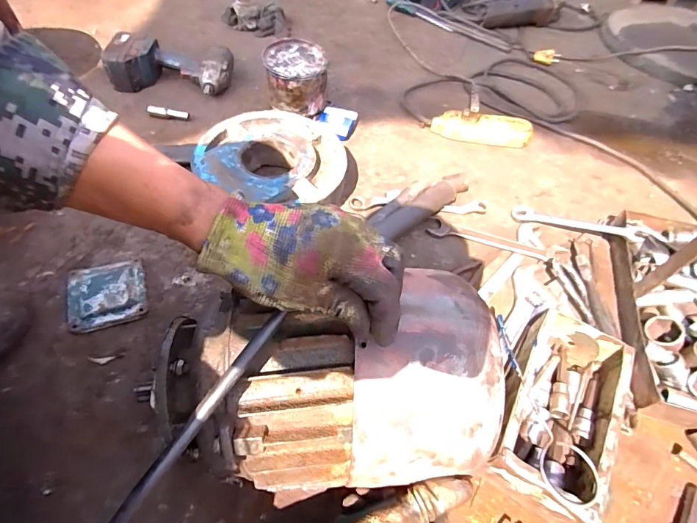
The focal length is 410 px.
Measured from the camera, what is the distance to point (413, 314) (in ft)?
1.113

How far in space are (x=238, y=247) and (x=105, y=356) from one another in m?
0.351

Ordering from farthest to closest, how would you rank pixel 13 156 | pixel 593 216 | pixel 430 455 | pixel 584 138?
pixel 584 138
pixel 593 216
pixel 430 455
pixel 13 156

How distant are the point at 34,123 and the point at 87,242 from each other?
41.5cm

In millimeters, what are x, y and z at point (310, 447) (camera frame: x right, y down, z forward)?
(-32, 153, 335)

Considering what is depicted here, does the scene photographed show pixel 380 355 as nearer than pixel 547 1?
Yes

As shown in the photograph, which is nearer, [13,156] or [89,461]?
[13,156]

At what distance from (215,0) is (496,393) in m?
1.251

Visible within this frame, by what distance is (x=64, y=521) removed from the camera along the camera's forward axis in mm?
403

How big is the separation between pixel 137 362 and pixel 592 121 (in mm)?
945

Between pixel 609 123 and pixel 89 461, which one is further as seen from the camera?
pixel 609 123

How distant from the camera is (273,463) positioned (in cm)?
32.8

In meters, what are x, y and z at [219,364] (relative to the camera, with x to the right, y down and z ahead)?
(-0.107, 0.085, 0.334)

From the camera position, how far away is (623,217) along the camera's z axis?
0.645 m

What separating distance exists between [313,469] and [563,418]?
30.9cm

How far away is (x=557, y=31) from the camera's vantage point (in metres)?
1.145

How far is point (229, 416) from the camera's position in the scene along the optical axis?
12.56 inches

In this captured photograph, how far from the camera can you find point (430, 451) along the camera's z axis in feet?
1.061

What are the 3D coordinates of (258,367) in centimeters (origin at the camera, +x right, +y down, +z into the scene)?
(-7.4, 8.7, 33.2)

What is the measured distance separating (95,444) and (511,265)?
23.65 inches

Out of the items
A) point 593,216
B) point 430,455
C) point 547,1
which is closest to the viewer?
point 430,455

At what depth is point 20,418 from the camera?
1.488 feet

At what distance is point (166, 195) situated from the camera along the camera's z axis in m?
0.265
